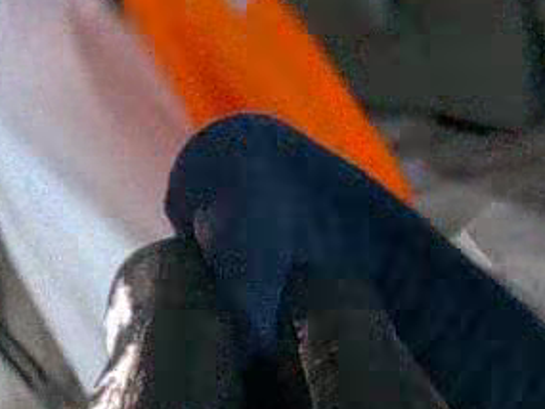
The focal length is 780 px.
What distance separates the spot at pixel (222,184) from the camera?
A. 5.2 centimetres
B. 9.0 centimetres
B. 9.0 centimetres
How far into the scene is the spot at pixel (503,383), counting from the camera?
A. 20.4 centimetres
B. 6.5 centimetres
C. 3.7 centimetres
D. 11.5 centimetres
D. 11.5 centimetres
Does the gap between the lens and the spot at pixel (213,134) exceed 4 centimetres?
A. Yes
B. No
A. Yes
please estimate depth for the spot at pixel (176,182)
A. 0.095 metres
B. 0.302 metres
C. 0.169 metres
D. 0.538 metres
A. 0.095 metres
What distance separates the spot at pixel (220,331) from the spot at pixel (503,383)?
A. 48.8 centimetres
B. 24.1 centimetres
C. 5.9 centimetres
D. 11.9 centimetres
C. 5.9 centimetres
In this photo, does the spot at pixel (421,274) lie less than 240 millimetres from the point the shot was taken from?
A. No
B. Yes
B. Yes
